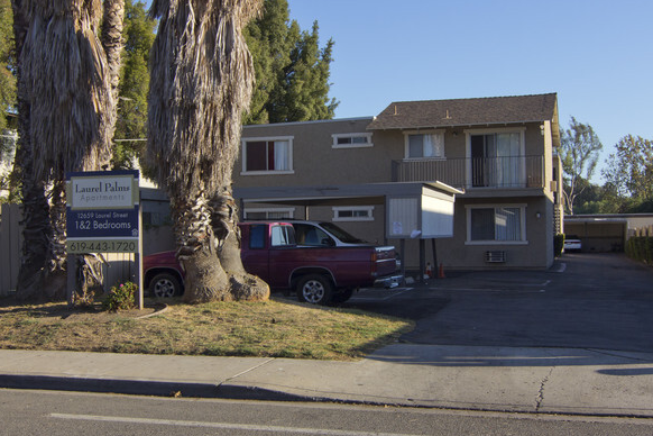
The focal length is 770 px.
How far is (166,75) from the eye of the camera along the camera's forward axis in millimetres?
12397

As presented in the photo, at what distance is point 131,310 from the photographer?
12527 millimetres

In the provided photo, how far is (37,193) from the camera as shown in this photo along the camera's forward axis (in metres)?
14.2

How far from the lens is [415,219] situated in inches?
784

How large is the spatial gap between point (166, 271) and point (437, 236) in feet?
30.2

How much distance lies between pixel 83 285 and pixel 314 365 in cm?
615

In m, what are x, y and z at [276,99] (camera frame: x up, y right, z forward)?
(7.06, -2.98, 45.85)

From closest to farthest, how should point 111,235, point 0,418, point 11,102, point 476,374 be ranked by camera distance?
1. point 0,418
2. point 476,374
3. point 111,235
4. point 11,102

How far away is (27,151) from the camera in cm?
1423

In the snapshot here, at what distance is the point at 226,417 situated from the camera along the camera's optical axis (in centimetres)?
709

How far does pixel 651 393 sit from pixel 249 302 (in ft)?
22.6

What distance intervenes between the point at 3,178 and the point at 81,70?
17733 mm

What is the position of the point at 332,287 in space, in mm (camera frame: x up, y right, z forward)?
(-1364, 120, 15332)

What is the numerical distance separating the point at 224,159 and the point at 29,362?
15.6ft

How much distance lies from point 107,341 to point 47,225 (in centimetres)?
456

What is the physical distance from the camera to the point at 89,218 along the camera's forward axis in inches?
495

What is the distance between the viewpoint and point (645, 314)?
14.0 meters

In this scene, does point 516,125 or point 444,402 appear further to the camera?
point 516,125

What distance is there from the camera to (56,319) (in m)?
12.0

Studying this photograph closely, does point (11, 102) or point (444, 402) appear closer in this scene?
point (444, 402)

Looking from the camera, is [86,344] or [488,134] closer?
[86,344]

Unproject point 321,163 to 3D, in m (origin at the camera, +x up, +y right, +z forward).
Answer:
(2.17, -0.20, 30.70)

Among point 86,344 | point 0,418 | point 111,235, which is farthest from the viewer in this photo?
point 111,235
